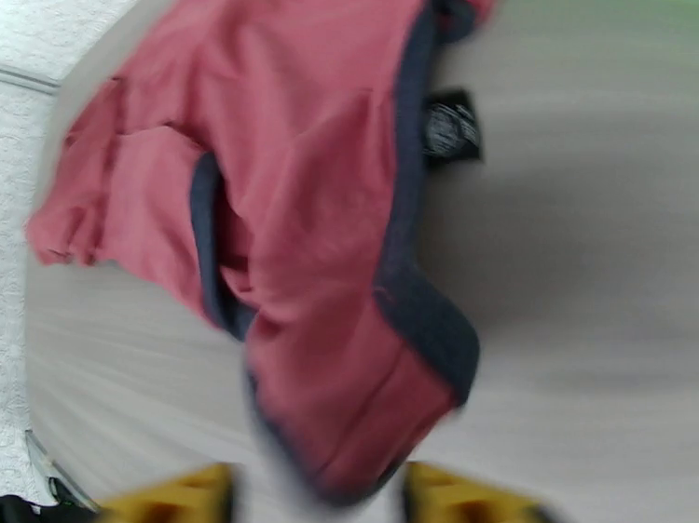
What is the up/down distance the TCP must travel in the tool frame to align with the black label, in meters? Offset is 0.076 m up.
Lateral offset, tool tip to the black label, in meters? Roughly 0.059 m right for the black label.
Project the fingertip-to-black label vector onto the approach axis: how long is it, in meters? The black label: 0.130 m.
